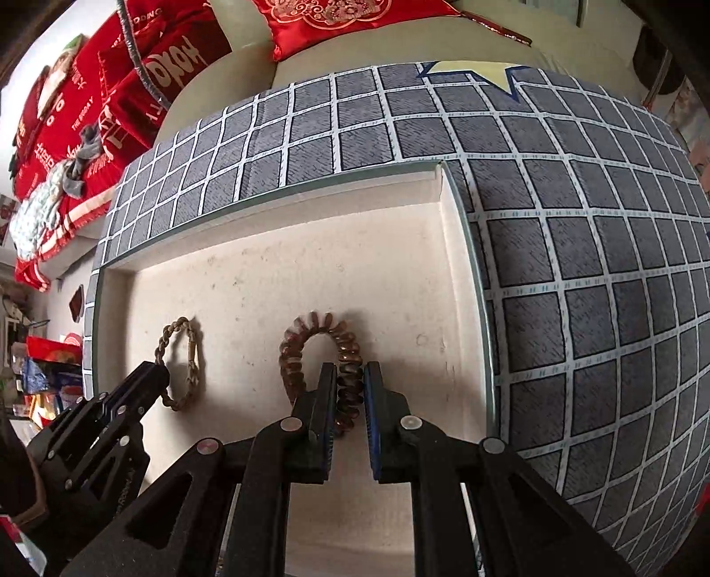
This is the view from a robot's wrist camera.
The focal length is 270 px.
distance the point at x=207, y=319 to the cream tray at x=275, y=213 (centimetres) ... 8.3
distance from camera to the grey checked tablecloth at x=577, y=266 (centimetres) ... 11.3
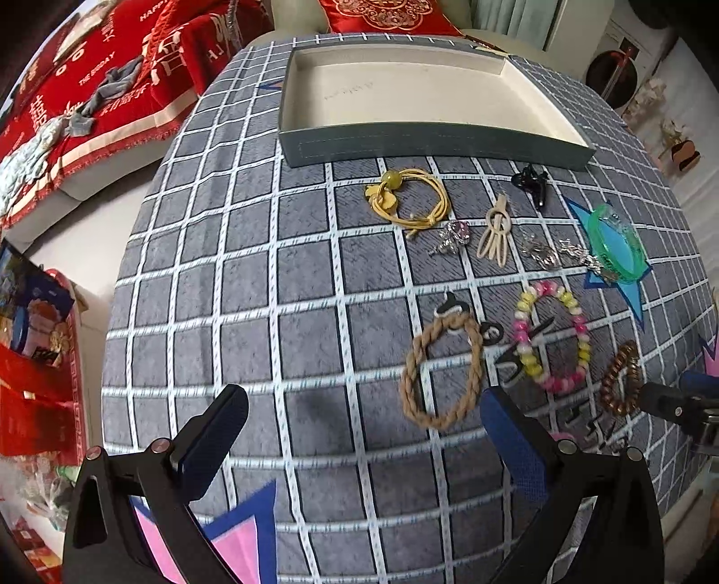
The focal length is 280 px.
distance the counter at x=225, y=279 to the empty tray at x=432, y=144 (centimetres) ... 17.7
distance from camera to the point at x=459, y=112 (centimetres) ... 21.1
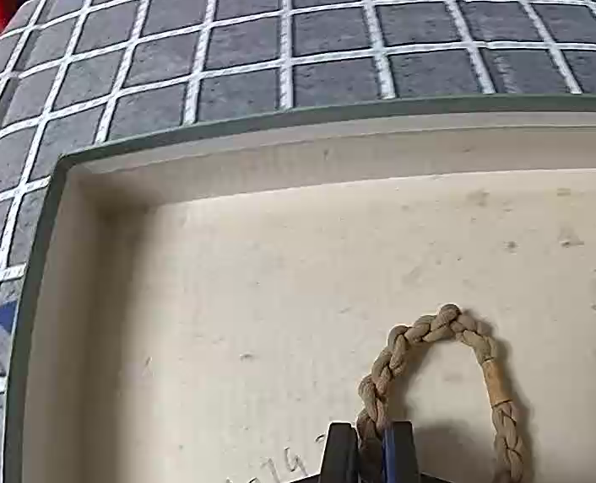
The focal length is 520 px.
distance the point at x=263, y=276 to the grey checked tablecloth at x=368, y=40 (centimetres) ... 12.3
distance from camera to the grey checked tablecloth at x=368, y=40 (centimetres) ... 21.9
